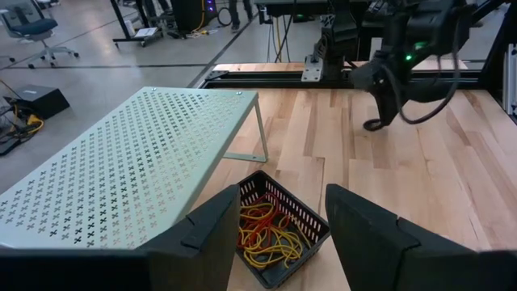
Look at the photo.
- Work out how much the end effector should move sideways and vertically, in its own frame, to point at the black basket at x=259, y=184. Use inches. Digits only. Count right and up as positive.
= -0.5, -5.9
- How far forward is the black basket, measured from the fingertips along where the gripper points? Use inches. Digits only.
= 11.3
